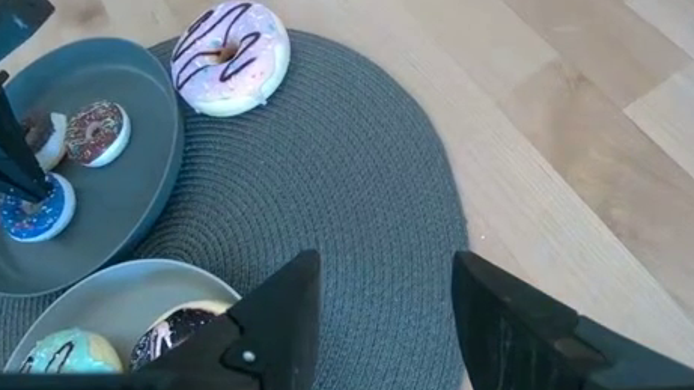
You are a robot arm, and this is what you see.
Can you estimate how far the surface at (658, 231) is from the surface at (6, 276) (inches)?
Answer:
15.8
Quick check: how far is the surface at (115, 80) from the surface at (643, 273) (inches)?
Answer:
14.7
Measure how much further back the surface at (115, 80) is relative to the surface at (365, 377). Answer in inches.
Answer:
4.9
